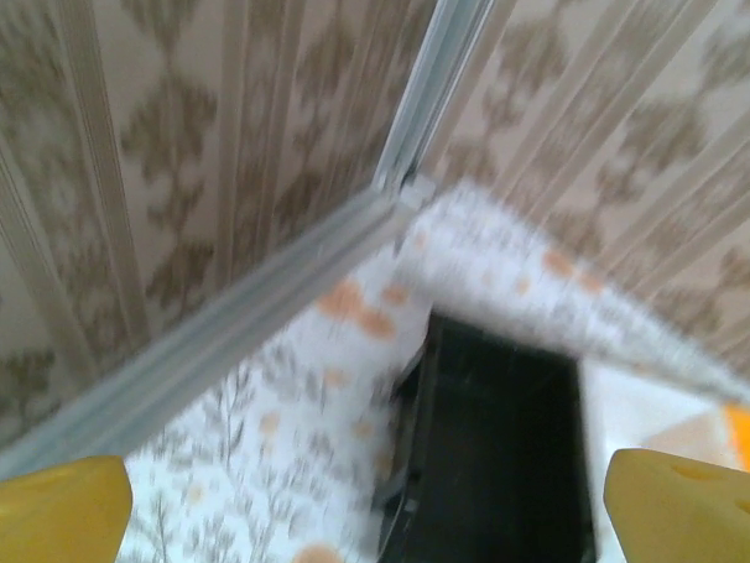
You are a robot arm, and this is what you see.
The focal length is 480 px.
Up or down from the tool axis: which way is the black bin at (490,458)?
Down
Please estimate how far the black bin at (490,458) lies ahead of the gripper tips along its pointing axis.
219 millimetres
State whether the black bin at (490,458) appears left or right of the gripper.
Right
